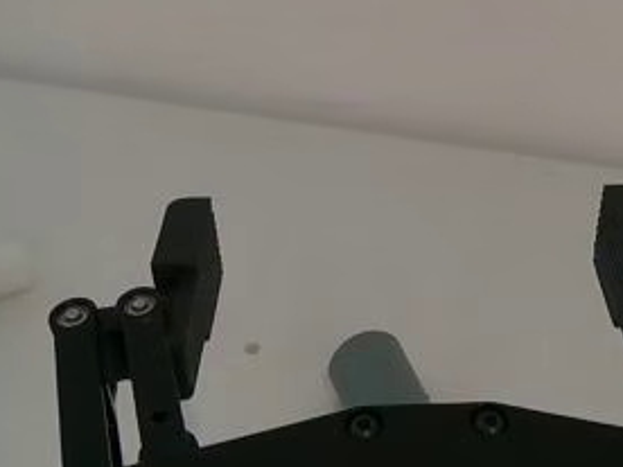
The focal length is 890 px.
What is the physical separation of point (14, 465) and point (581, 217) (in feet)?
0.845

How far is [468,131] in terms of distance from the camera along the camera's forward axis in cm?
45.8

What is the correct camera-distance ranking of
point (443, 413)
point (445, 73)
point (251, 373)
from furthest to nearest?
point (445, 73) > point (251, 373) > point (443, 413)

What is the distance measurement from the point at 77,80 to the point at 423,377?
0.961 feet

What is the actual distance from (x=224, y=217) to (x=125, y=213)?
0.150ft

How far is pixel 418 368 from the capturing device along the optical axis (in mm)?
345

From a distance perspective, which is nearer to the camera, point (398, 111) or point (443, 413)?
point (443, 413)

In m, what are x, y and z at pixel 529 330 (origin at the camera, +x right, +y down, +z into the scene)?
(0.088, 0.038, 0.358)

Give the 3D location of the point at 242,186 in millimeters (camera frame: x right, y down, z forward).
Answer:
(-32, -23, 430)

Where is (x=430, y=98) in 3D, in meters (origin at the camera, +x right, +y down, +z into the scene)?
(0.062, -0.070, 0.453)

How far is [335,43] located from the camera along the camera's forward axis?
0.451 m

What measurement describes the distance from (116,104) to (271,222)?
5.47 inches

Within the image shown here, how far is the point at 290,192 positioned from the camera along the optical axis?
0.424 meters

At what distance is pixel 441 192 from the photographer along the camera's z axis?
0.423 metres

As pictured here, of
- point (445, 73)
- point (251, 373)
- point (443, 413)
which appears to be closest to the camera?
point (443, 413)

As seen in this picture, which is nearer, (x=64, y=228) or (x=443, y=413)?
(x=443, y=413)

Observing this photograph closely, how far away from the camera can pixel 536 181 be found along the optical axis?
16.96 inches

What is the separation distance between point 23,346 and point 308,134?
7.08 inches

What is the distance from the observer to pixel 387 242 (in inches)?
15.63

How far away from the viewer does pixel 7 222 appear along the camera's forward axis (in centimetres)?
41.4

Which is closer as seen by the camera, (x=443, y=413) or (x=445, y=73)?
(x=443, y=413)

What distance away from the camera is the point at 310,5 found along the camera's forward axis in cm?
44.1

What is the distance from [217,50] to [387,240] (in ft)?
0.506
